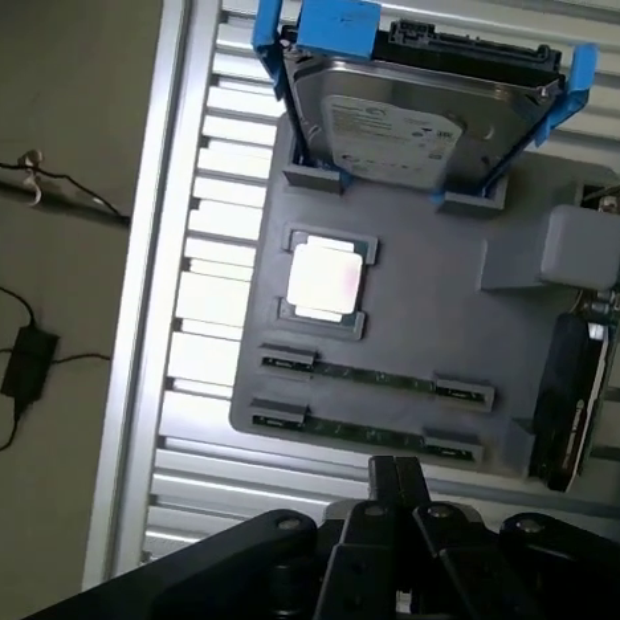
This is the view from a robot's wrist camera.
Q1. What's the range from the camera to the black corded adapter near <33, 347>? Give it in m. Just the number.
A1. 1.170

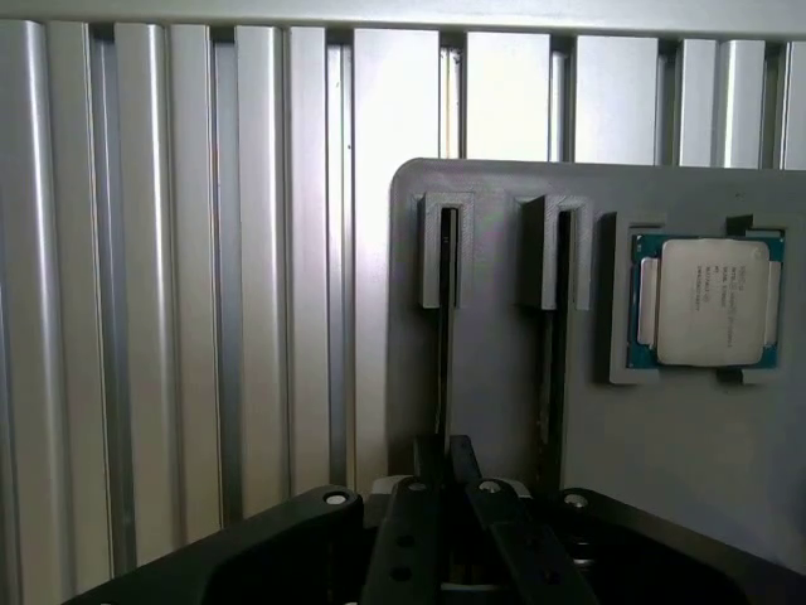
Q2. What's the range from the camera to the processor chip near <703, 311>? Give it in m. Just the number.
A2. 0.162

